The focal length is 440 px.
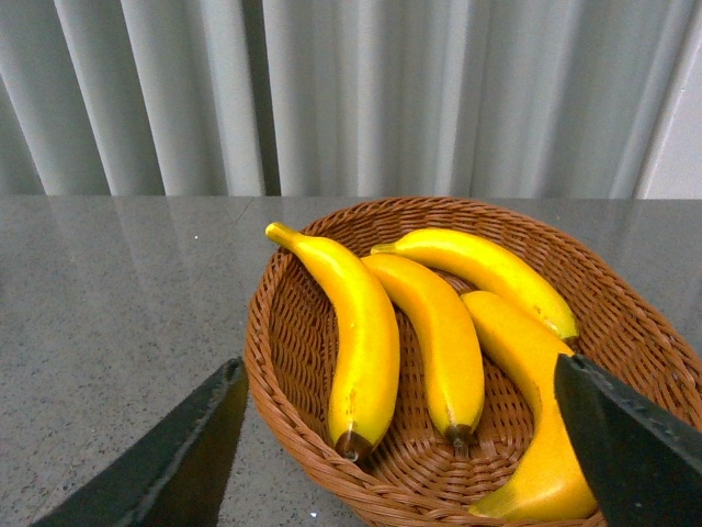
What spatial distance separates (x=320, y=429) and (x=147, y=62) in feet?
1.74

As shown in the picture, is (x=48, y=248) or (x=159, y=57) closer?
(x=48, y=248)

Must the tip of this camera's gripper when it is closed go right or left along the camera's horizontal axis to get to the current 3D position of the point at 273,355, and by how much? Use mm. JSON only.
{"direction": "left", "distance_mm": 54}

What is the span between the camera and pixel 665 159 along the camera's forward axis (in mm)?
595

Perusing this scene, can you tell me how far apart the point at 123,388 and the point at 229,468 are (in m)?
0.26

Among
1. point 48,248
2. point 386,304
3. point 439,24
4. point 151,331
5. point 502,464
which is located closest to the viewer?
point 502,464

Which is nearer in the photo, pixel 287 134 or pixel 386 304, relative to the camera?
pixel 386 304

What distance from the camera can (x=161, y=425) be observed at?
76mm

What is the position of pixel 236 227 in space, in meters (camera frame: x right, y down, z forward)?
(-0.144, -0.051, 0.544)

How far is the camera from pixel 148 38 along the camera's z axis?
54.9 cm

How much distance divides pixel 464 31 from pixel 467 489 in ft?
1.68

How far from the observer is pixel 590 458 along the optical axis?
89mm

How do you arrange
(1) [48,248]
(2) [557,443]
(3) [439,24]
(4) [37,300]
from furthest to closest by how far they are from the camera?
(3) [439,24]
(1) [48,248]
(4) [37,300]
(2) [557,443]

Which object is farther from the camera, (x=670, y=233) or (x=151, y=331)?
(x=670, y=233)

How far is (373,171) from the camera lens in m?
0.63

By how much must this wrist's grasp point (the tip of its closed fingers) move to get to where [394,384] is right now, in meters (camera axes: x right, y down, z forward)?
(0.018, 0.048, 0.164)

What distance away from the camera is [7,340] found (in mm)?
356

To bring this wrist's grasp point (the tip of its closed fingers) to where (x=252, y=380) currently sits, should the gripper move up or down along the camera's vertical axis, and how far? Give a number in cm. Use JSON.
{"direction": "down", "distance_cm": 3.5}

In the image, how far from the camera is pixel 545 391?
0.25 meters

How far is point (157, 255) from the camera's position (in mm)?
480

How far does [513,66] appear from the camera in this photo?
57.8 centimetres

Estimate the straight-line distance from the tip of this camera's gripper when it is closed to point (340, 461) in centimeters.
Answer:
10.1

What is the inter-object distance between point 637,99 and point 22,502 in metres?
0.74

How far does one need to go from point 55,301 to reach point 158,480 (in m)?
0.42

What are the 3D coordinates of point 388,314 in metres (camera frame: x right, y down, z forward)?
(0.026, 0.032, 0.305)

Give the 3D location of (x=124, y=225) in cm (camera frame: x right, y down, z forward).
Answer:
(-28.9, -5.5, 55.2)

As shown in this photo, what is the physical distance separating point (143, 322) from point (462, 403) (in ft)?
0.91
